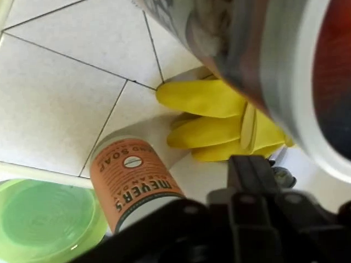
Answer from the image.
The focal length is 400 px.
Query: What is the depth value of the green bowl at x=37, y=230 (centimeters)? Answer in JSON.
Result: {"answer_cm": 54.9}
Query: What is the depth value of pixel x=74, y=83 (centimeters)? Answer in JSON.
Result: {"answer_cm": 33.7}
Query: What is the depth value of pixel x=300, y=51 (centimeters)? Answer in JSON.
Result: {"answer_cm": 11.7}
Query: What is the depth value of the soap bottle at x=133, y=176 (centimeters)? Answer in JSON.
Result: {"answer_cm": 32.2}
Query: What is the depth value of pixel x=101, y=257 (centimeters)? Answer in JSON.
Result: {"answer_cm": 9.7}
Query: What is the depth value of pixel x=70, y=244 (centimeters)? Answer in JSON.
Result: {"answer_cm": 57.7}
